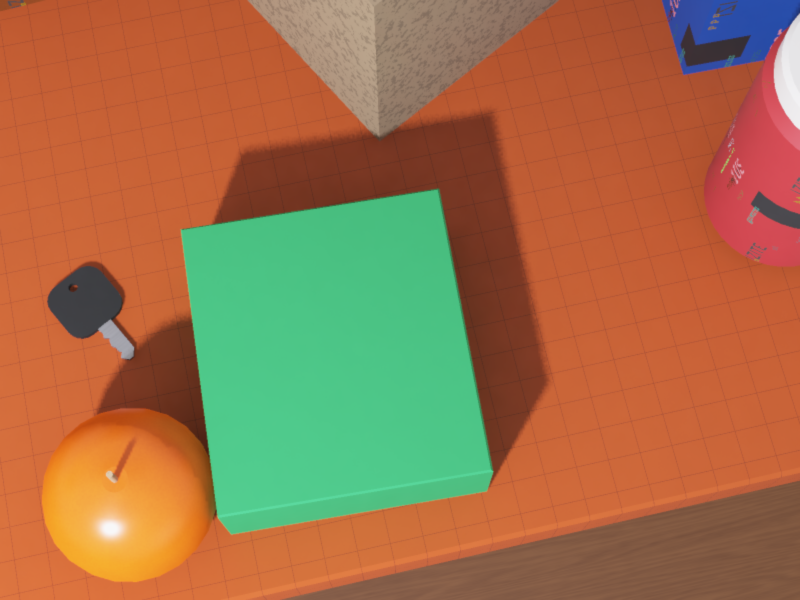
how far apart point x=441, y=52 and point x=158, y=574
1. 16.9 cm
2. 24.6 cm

2

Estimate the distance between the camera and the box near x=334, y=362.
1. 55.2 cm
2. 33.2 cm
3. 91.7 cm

1

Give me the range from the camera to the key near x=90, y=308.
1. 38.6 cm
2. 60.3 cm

2

